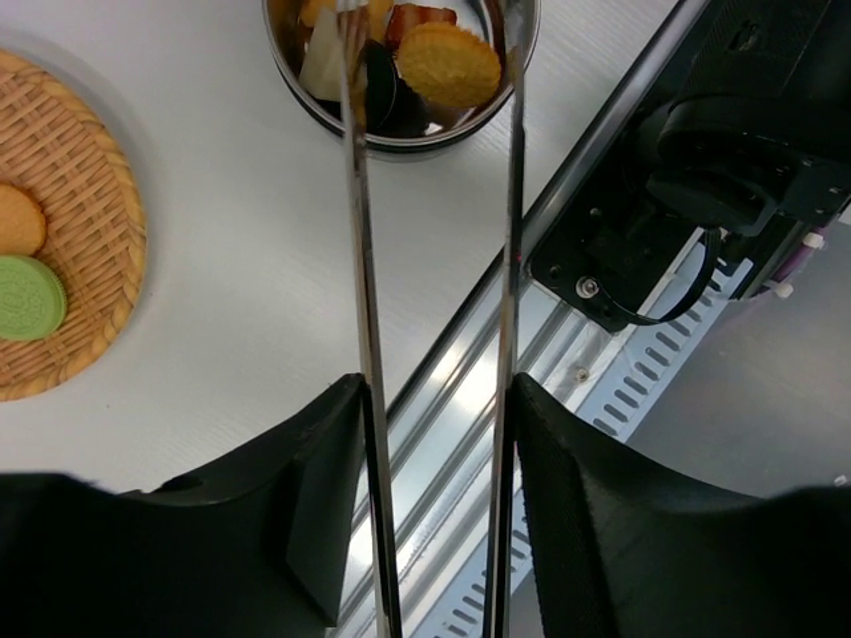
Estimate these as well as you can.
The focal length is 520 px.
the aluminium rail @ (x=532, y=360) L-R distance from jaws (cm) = 5.8 to the right
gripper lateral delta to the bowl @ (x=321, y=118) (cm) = 5.3 to the left
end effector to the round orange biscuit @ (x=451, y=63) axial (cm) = 15.5
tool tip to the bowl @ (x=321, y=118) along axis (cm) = 14.0
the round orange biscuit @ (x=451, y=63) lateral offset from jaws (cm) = 0.6 to the right
